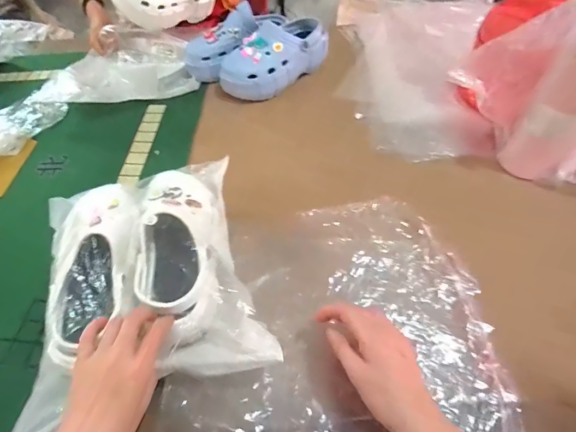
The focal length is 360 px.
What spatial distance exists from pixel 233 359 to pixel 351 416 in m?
0.145

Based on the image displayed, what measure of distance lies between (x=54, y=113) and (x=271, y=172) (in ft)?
1.636

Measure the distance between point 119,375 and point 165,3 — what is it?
732mm

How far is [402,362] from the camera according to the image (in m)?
0.342

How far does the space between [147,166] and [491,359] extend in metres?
0.581

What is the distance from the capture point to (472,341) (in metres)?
0.442

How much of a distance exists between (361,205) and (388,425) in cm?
29.7

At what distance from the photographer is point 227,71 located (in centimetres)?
70.7

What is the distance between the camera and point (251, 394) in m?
0.413

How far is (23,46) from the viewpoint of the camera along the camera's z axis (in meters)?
0.928

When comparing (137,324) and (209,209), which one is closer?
(137,324)

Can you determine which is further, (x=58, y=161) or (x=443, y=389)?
(x=58, y=161)

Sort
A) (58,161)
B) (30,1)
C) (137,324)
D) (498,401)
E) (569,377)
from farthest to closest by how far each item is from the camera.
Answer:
(30,1)
(58,161)
(569,377)
(498,401)
(137,324)

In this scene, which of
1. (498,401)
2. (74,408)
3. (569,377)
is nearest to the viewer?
(74,408)

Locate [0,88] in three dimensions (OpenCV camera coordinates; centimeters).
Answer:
(-70.4, -31.2, 80.1)

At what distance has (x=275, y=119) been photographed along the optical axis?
0.688 metres

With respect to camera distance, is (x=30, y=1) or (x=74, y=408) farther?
(x=30, y=1)

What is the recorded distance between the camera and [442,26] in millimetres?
807

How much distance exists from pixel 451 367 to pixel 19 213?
2.288ft

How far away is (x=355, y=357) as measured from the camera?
1.164 ft

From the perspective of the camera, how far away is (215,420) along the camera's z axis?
0.391 meters

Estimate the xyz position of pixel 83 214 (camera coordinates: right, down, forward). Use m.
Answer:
(-0.268, -0.001, 0.442)

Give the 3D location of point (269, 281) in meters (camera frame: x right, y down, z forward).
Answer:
(-0.028, 0.091, 0.502)
